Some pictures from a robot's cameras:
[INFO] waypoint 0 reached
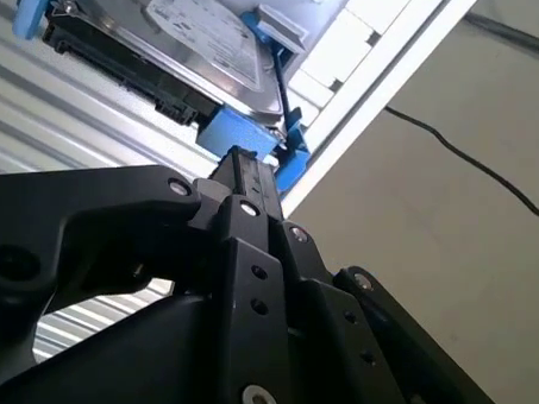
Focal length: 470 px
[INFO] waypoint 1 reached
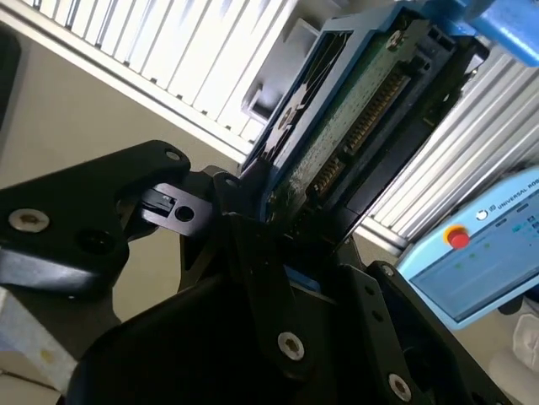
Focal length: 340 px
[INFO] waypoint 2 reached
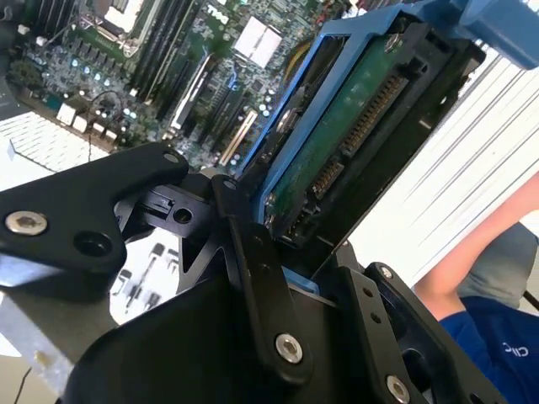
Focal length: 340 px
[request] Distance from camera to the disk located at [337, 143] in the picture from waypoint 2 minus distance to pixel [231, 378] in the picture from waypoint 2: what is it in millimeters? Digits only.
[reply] 43
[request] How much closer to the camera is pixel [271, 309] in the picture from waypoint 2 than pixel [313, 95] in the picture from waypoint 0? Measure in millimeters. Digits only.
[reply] 263
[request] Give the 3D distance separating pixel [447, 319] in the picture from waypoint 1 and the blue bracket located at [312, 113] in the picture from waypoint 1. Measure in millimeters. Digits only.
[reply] 637
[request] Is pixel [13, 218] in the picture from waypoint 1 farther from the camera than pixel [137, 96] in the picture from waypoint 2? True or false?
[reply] False.
